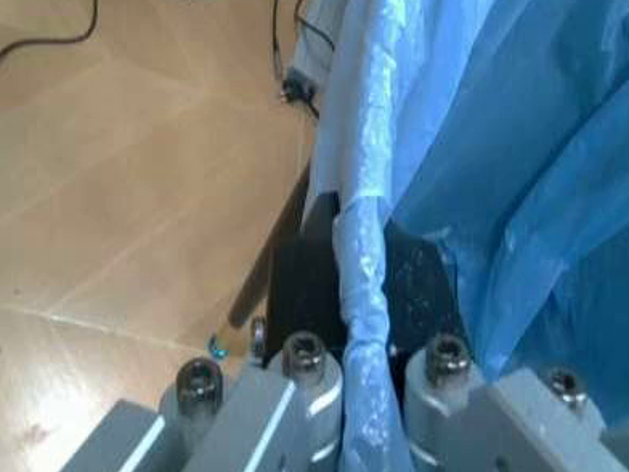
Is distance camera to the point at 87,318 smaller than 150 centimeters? yes
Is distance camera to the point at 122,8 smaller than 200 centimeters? yes
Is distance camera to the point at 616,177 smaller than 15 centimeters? no
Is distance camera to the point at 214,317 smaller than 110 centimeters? yes
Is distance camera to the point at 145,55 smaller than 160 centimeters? yes
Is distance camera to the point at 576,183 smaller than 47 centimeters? yes
